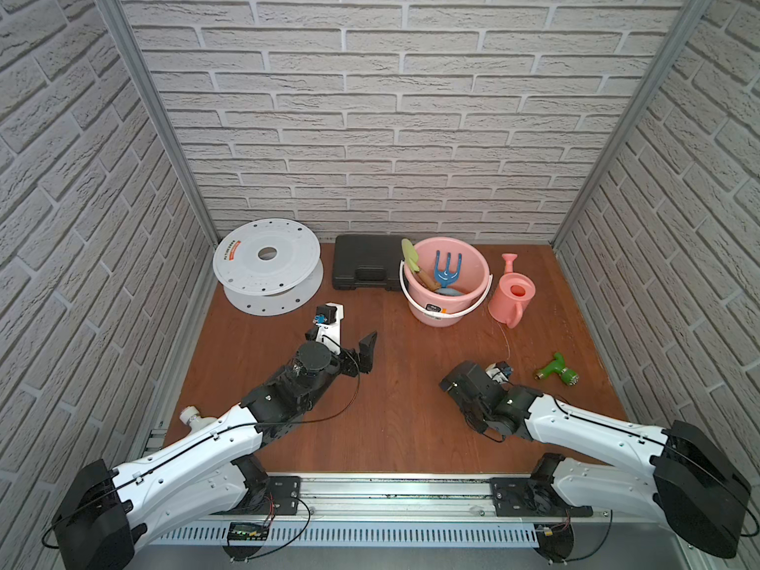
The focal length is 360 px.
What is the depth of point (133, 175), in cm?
83.5
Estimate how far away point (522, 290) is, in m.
0.962
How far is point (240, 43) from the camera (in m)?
0.798
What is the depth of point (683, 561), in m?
0.700
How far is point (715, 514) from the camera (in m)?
0.411
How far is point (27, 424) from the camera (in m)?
0.580
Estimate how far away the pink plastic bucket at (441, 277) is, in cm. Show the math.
Endpoints: (409, 309), (473, 245)
True span ≈ 24.7 cm
Span in the image = √((473 - 409)² + (309 - 245)²) = 91 px
Depth = focal length · true span / span in the image = 360 · 24.7 / 91 = 97.7 cm
